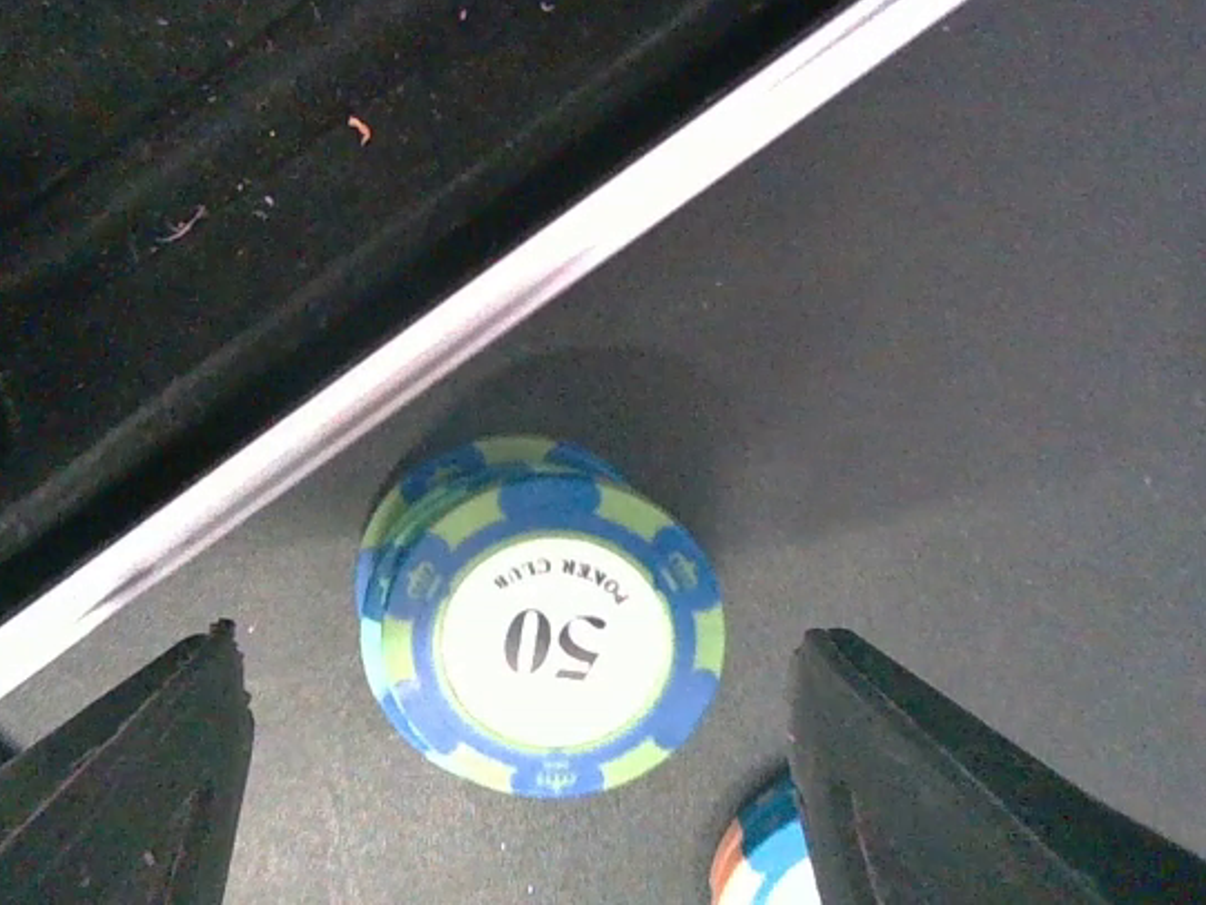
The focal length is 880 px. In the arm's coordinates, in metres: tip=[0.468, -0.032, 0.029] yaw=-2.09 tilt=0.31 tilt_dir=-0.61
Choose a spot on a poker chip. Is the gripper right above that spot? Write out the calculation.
Poker chip: at (542, 616)
Spot straight below the gripper: (516, 663)
Gap right in the picture: about 0.002 m
Gap up in the picture: about 0.006 m
Picture right, in the arm's axes = (cos(yaw), sin(yaw)) = (cos(-2.09), sin(-2.09)) = (-0.496, -0.868)
Picture up, in the arm's axes = (-sin(yaw), cos(yaw)) = (0.868, -0.496)
Move = gap right * picture right + gap up * picture up = 0.002 * (-0.496, -0.868) + 0.006 * (0.868, -0.496) = (0.004, -0.005) m
Goal = tip + move = (0.468, -0.032) + (0.004, -0.005) = (0.472, -0.037) m
Length of the move = sqrt(0.004^2 + (-0.005)^2) = 0.006 m
Lined up (within 0.02 m)? 0.006 < 0.02, so yes
